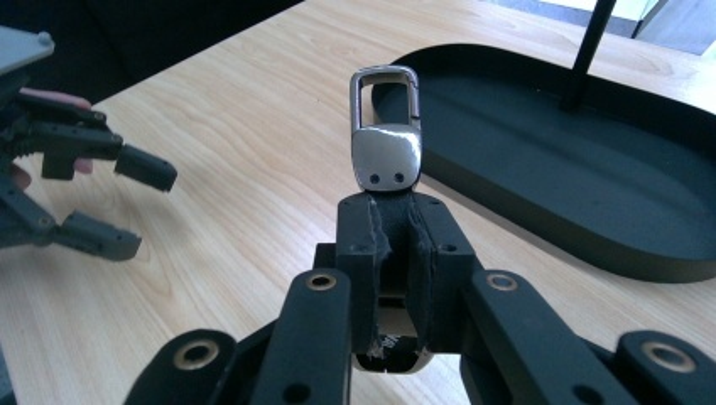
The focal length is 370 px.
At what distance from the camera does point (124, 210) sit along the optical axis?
1.020 feet

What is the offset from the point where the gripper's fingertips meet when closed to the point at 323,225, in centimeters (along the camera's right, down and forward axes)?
(-3.4, 0.8, 16.6)

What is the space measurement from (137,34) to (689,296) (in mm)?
1289

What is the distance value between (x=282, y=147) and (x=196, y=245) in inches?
4.60

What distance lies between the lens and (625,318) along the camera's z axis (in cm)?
21.2

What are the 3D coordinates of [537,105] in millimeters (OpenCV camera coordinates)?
(167, -90, 336)

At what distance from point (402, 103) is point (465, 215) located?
144mm

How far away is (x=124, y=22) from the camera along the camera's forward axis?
3.318ft

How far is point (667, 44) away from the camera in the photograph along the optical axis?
1470 mm

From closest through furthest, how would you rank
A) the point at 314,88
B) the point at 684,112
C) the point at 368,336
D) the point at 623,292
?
1. the point at 368,336
2. the point at 623,292
3. the point at 684,112
4. the point at 314,88

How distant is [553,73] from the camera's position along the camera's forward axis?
32.7 cm

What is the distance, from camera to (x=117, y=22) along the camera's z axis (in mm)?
1002

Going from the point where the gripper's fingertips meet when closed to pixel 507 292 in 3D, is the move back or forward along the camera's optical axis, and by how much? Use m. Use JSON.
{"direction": "back", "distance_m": 0.044}

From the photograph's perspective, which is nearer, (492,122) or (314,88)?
(492,122)

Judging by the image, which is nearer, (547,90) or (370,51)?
(547,90)

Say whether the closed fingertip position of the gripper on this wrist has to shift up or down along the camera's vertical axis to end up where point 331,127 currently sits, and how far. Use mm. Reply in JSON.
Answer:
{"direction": "up", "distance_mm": 81}

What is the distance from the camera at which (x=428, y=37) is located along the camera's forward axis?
17.37 inches

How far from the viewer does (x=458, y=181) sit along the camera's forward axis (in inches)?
10.79

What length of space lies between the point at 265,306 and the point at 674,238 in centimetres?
27.2

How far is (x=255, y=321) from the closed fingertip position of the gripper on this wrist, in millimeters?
159

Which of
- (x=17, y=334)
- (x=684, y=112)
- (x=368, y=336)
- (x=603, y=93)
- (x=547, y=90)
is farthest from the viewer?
(x=547, y=90)

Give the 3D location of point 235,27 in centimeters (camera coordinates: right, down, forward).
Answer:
(-39.9, -58.0, 120.3)

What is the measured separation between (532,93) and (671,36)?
172.5 cm

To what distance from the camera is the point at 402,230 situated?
9.4 centimetres

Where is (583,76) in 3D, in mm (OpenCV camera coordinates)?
(187, -104, 299)

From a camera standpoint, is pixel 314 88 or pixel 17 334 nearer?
pixel 17 334

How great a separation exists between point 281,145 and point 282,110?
56mm
